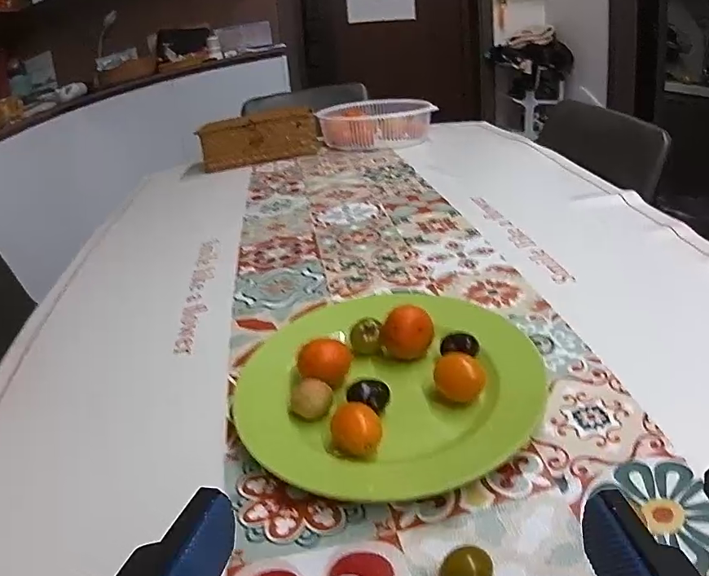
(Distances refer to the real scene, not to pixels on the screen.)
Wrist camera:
The distance from pixel (290, 490) to pixel (681, 385) is 11.6 inches.
distance from pixel (464, 340) to pixel (394, 22) is roughly 91.1 inches
Pixel (398, 402) is at a depth of 13.3 inches.
From pixel (74, 156) to pixel (517, 455) it is 78.2 inches.
Relative to the camera, pixel (74, 156) sits at a depth of 67.7 inches.
From where the picture was taken, pixel (290, 490) is about 11.3 inches away.
The distance from the camera to pixel (681, 385) comes out to 12.5 inches.
In camera coordinates, pixel (464, 340) has a depth of 14.0 inches.
